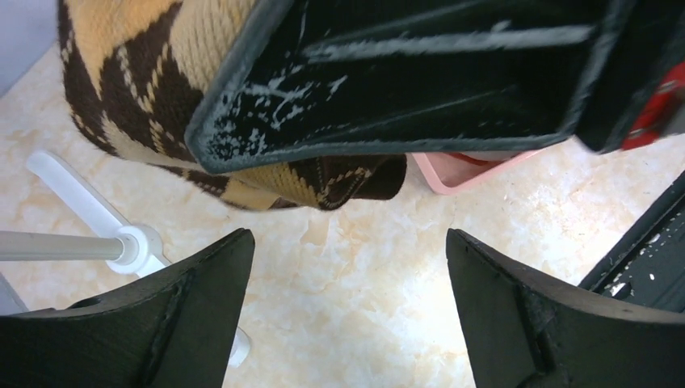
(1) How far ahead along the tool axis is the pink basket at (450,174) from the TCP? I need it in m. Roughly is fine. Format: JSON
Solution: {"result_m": 0.18}
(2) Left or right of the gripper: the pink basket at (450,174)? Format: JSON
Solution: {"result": "right"}
